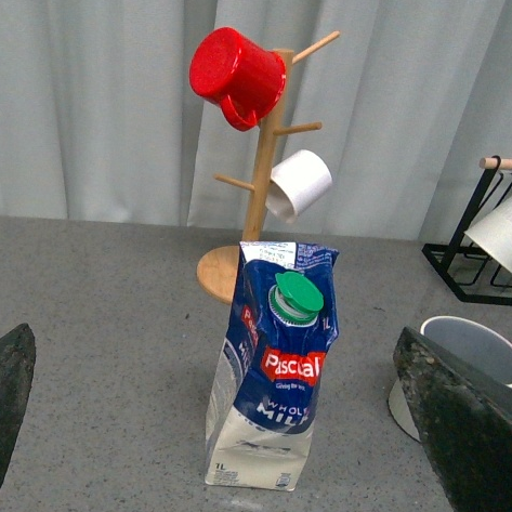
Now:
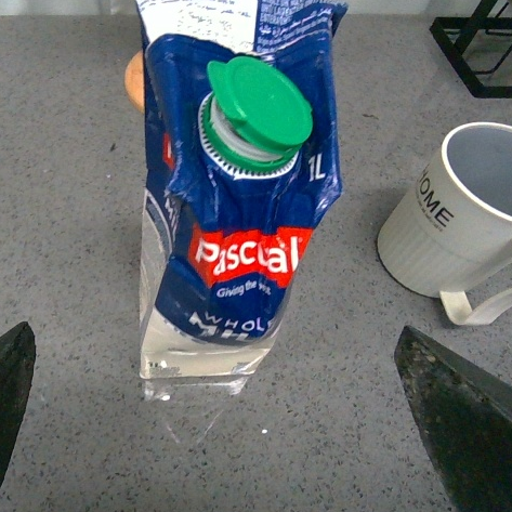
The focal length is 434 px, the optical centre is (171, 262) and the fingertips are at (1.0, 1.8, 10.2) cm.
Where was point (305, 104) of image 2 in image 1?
[320, 293]
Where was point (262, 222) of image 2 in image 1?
[300, 349]
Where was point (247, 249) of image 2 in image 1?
[291, 364]
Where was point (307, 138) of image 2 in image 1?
[321, 308]
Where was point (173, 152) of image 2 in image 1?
[257, 310]
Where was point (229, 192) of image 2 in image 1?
[283, 332]
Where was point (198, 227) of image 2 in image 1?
[268, 347]
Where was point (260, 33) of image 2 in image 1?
[297, 260]
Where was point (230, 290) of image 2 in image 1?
[282, 385]
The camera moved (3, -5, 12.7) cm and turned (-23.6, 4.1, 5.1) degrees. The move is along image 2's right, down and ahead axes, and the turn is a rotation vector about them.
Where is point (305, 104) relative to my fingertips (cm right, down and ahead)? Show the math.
Same point in image 1: (320, 293)
Lens distortion: small, but there's too little parallax to triangulate reliably
Estimated depth: about 12.2 cm
Right of the camera = (x - centre x) * depth / focal length = (305 - 171) * 12.2 / 434 = 3.8 cm
Down from the camera = (y - centre y) * depth / focal length = (104 - 262) * 12.2 / 434 = -4.4 cm
Offset = (right, down, depth) - fingertips = (3.8, -4.4, 12.2) - (1.0, 1.8, 10.2) = (2.8, -6.2, 2.0) cm
Between the fingers? no
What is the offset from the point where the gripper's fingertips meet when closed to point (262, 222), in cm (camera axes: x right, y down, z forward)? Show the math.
Same point in image 1: (300, 349)
Lens distortion: small
Corrected for the turn = (300, 349) rotated by (23.6, -4.1, -5.1) degrees = (267, 157)
Shift in y = 157 - 222 = -65 px
Pixels from centre = 157 - 262 = -105 px
Depth = (focal length * move down - pixels from centre * move ahead) / shift = (434 * (-5) - (-105) * 12.7) / (-65) = (-2170 - (-1333.5)) / (-65) = -836.5 / (-65) = 12.9 cm
Right of the camera = (x - centre x) * depth / focal length = (262 - 171) * 12.9 / 434 = 2.7 cm
Down from the camera = (y - centre y) * depth / focal length = (222 - 262) * 12.9 / 434 = -1.2 cm
Offset = (right, down, depth) - fingertips = (2.7, -1.2, 12.9) - (1.0, 1.8, 10.2) = (1.7, -3.0, 2.7) cm
Between the fingers? no
